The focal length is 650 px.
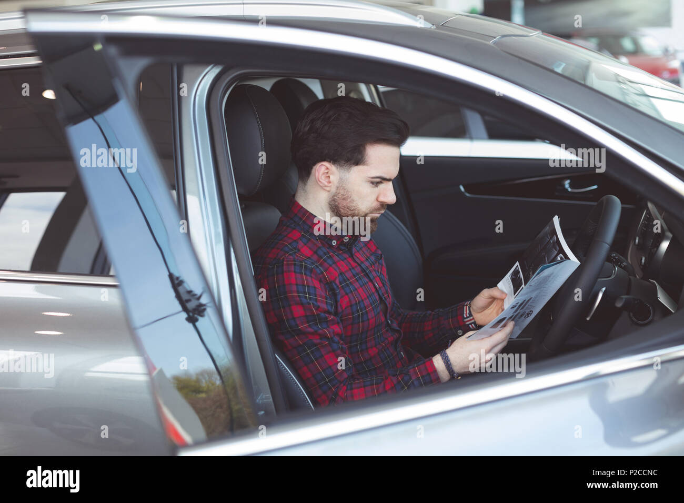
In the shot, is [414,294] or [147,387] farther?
[414,294]

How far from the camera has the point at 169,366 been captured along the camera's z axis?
1.03 m

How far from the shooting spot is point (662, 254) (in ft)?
5.34

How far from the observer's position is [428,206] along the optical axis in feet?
10.7

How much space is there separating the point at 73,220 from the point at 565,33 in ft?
43.2

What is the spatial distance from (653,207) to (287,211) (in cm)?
100

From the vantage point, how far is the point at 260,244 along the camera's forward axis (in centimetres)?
185

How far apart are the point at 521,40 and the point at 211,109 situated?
67 centimetres

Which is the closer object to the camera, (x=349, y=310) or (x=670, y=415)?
(x=670, y=415)

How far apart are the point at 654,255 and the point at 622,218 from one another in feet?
3.30

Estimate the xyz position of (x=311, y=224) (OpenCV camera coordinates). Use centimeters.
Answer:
(-8, -7, 176)

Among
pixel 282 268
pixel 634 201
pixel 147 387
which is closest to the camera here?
pixel 147 387

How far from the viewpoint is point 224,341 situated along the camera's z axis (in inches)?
41.7

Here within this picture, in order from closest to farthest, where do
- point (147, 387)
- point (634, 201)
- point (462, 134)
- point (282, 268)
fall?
point (147, 387) → point (282, 268) → point (634, 201) → point (462, 134)

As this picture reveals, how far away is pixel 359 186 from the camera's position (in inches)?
69.6

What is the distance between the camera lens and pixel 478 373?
1.60 m

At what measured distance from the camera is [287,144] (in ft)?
6.10

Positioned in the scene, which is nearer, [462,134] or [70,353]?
[70,353]

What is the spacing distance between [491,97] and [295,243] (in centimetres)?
76

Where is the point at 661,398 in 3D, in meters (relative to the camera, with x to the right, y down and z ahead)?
(0.52, 0.24, 1.04)

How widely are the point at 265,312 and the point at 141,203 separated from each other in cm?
62

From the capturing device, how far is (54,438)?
1322 millimetres

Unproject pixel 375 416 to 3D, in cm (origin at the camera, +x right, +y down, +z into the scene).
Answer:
(5, 27, 104)
